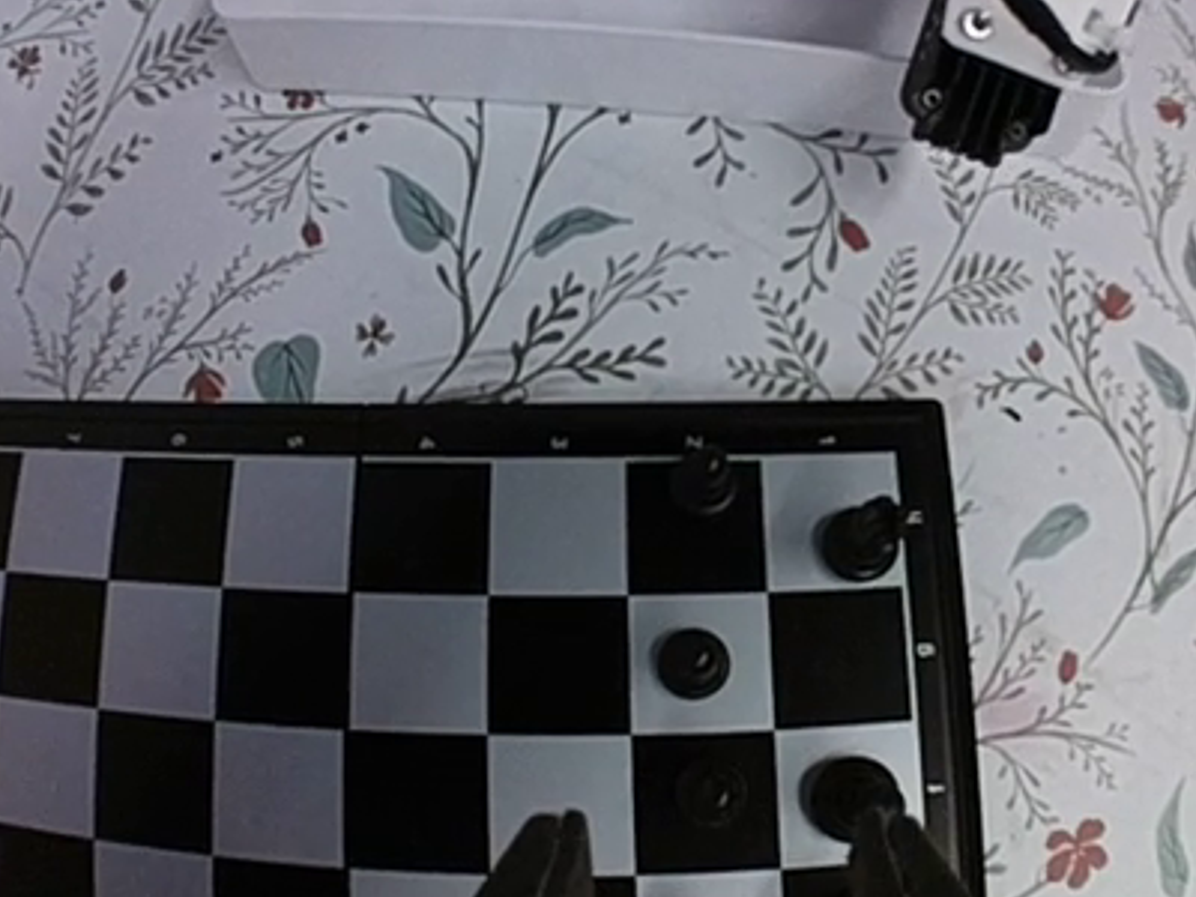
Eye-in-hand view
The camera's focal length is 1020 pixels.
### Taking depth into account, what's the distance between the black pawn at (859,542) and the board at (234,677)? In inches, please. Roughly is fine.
Somewhere around 6 inches.

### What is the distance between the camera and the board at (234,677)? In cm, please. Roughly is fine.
Estimated at 21 centimeters.

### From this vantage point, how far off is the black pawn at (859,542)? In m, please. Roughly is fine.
Looks like 0.23 meters.

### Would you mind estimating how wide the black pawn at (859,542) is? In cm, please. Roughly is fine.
Something like 2 centimeters.

